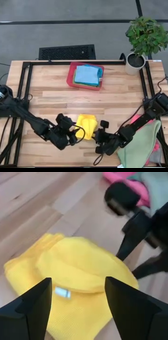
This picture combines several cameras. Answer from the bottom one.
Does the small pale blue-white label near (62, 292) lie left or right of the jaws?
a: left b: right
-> a: left
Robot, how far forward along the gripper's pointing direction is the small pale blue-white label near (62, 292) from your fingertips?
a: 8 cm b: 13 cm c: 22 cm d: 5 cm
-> a: 8 cm
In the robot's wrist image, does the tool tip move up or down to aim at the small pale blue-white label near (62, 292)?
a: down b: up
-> a: down
